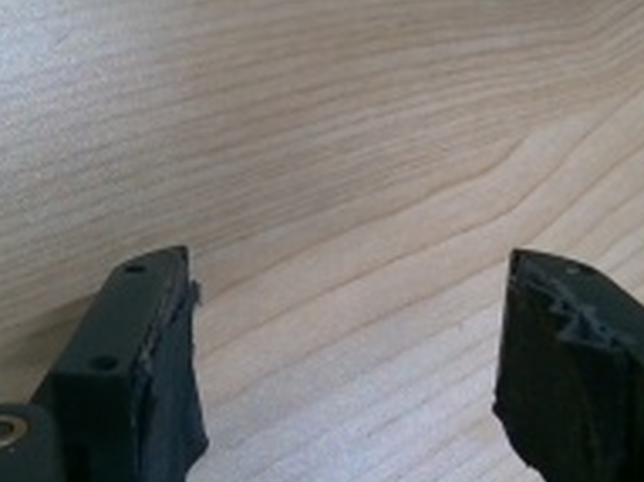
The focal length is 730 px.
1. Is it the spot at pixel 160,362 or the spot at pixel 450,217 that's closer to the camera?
the spot at pixel 160,362
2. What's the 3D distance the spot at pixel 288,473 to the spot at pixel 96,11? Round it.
8 centimetres
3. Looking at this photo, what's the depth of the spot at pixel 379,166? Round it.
14 centimetres
